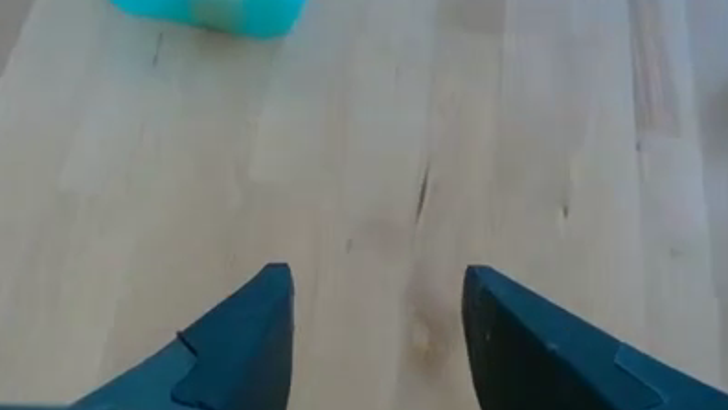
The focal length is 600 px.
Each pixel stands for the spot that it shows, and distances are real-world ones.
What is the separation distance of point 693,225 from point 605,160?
6.8cm

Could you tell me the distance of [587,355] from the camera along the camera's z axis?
0.073 meters

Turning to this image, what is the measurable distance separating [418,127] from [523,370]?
288 millimetres

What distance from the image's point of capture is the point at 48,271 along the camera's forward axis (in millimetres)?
274

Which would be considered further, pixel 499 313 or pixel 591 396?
pixel 499 313

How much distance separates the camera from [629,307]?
35.4cm

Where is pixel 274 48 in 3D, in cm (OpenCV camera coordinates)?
(-5.4, -9.4, 35.5)

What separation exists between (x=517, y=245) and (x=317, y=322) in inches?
4.99

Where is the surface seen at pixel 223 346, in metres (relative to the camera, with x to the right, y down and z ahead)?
(-0.017, 0.017, 0.072)

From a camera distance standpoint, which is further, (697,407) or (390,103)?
(390,103)

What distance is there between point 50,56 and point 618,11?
1.270ft

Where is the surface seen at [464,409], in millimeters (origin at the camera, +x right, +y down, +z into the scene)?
(50, 103, 305)

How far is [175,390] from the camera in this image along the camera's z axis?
2.42 inches

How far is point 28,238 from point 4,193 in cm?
2.7

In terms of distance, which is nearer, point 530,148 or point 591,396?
point 591,396

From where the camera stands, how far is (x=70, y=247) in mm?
281

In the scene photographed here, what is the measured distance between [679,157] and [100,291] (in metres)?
0.367

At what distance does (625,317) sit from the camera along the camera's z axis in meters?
0.350

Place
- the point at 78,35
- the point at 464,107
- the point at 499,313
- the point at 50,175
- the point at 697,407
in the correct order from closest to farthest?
the point at 697,407 < the point at 499,313 < the point at 50,175 < the point at 78,35 < the point at 464,107

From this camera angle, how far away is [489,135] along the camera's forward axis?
0.373m

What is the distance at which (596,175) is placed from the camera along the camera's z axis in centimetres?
38.3

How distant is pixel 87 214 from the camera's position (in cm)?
28.9

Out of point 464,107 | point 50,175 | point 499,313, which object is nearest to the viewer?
point 499,313
